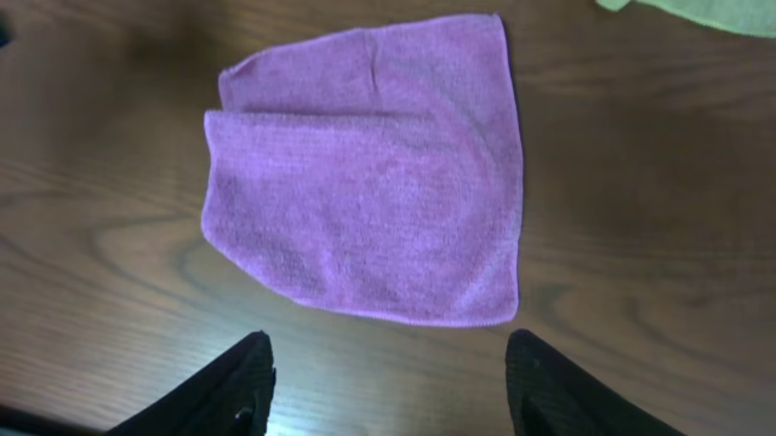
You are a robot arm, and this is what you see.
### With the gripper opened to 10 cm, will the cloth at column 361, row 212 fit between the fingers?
No

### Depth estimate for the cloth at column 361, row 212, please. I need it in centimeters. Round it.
Depth: 36 cm.

